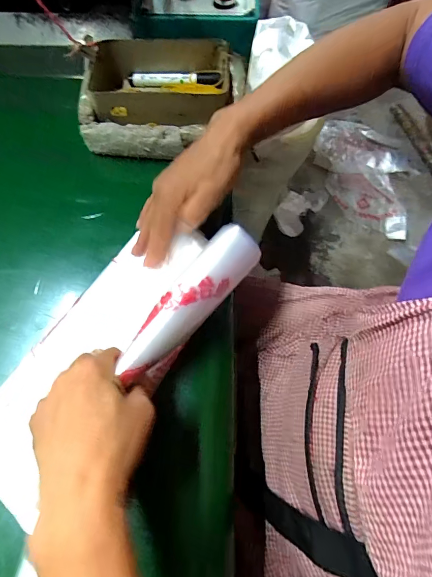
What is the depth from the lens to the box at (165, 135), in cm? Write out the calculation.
Edges: (79, 95), (241, 95)
Physical size across the line of sight ~ 21.0 cm
Size in pixels = 241 - 79 = 162 px
Focal length ~ 350 px
Depth = focal length * physical size / size in pixels = 350 * 21.0 / 162 = 45.4 cm
